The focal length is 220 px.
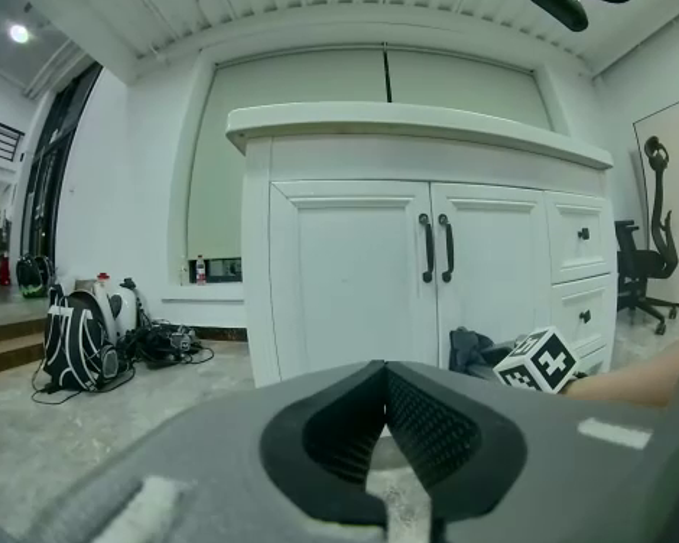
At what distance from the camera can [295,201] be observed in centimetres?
35.6

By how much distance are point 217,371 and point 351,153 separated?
3.774 ft

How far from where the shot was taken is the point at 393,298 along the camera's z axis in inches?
14.09

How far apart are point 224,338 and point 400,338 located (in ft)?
4.80

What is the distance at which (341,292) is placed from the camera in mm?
361

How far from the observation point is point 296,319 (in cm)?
36.2

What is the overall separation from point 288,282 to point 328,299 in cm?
7.2

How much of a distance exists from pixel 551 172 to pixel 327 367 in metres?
0.64

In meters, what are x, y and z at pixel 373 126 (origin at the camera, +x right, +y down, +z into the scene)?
(0.051, -0.250, 0.327)

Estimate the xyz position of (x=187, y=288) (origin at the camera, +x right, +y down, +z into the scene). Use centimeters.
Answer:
(-110.5, 12.9, 147.9)

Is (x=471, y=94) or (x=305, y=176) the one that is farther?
(x=471, y=94)

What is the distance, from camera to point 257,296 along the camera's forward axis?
361 mm

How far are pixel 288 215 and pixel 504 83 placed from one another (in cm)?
260.5

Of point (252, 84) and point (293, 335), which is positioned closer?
point (293, 335)

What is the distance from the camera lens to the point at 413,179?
1.145 ft

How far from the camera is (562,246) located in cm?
33.8

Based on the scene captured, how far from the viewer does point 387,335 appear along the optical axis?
0.36 m

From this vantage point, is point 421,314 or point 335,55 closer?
point 421,314

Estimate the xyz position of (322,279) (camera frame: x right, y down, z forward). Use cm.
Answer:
(-2.7, 1.3, 36.2)

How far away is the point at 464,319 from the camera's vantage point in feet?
1.16

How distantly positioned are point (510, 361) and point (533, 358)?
32 millimetres
